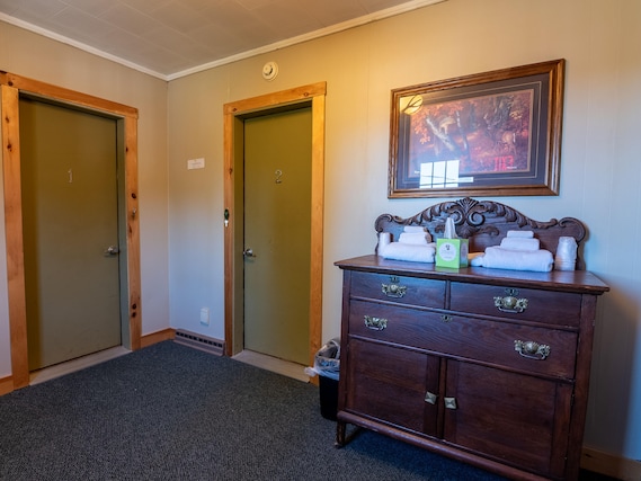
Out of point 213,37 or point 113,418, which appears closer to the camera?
point 113,418

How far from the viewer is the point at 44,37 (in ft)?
7.53

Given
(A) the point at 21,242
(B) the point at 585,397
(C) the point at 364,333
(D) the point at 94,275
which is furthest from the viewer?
(D) the point at 94,275

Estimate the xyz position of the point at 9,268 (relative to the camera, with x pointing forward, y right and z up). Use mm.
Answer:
(2180, -2095, -190)

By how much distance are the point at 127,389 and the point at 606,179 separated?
307cm

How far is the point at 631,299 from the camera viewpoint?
1.63 meters

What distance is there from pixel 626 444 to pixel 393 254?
55.0 inches

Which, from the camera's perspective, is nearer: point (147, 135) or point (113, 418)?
point (113, 418)

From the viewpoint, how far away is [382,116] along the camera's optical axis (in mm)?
2152

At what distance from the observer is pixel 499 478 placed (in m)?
1.64

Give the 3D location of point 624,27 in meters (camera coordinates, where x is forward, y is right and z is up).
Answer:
(1.60, 1.38, 0.97)

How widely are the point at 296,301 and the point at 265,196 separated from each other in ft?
2.97

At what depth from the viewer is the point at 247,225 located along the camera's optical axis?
2.91m

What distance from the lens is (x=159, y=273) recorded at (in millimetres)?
3153

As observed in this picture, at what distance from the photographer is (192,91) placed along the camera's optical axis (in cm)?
297

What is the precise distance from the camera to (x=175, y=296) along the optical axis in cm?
322

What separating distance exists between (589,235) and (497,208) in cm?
42

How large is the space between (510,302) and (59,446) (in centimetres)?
230

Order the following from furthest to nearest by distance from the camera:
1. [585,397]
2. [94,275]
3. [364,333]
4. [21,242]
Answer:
[94,275] → [21,242] → [364,333] → [585,397]

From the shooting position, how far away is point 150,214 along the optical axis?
304 centimetres

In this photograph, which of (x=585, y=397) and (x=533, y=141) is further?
(x=533, y=141)

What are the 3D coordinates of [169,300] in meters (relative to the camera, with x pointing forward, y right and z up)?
(3.25, -1.49, -0.59)

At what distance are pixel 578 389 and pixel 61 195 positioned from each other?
3.36m
